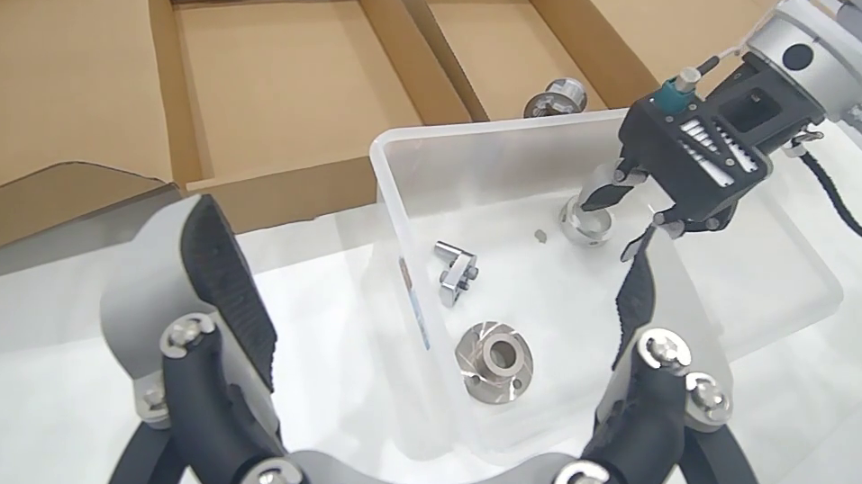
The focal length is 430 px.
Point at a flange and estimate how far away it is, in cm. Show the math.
Location: (494, 363)
Opposite edges: (482, 323), (509, 402)
Apparent size = sqrt((509 - 482)**2 + (402 - 323)**2) = 83 px
True size ~ 5.7 cm
Depth = focal length * true size / apparent size = 430 * 5.7 / 83 = 29.5 cm
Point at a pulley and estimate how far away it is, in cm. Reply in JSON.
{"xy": [558, 101], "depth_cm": 41.4}
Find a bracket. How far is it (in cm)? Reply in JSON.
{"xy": [452, 268], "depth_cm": 33.5}
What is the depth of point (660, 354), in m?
0.080
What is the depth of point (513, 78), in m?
0.497
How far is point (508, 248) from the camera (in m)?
0.369
